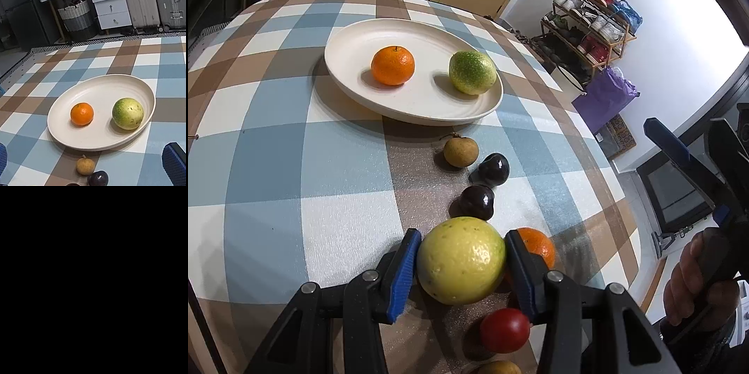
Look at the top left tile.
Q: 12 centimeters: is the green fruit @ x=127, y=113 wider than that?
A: no
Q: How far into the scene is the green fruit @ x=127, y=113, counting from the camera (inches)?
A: 11.2 inches
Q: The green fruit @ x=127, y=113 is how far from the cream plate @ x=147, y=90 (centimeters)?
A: 9.4 centimeters
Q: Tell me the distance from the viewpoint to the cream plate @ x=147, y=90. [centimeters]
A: 35.4 centimeters
